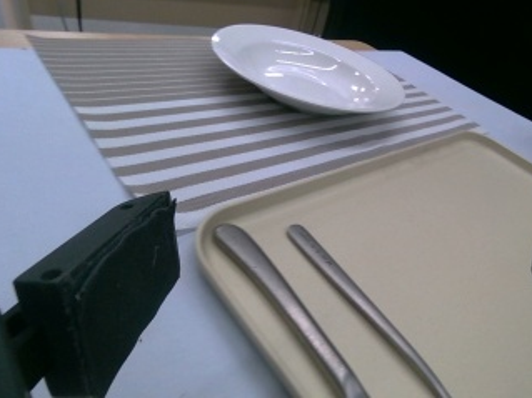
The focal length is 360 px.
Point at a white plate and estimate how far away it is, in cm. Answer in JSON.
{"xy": [306, 70], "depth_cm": 44.8}
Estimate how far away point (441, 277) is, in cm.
23.7
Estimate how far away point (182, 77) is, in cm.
36.2
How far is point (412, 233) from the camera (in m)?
0.264
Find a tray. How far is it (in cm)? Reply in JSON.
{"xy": [424, 217], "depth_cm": 28.4}
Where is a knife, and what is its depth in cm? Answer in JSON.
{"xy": [302, 240], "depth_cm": 22.4}
